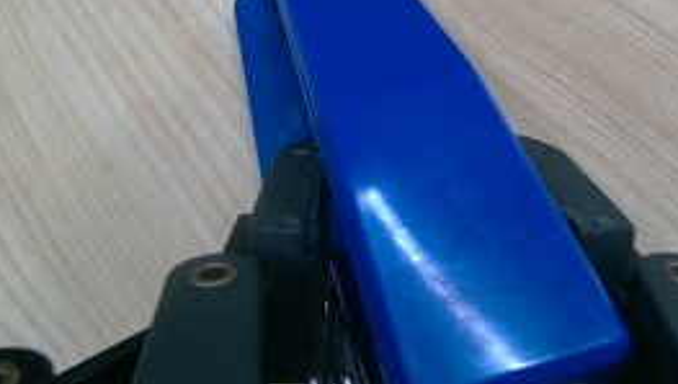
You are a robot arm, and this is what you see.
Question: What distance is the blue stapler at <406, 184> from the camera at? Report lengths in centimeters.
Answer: I'd say 7.3 centimeters.

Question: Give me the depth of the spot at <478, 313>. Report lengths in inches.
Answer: Close to 2.5 inches.

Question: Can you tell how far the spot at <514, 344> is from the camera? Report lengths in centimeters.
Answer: Its depth is about 6.0 centimeters.

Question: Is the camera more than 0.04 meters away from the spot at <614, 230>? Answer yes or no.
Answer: yes

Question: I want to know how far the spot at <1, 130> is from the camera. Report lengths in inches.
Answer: That's 6.1 inches.

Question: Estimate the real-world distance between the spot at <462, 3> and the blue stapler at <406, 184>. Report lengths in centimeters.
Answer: Around 10.3 centimeters.

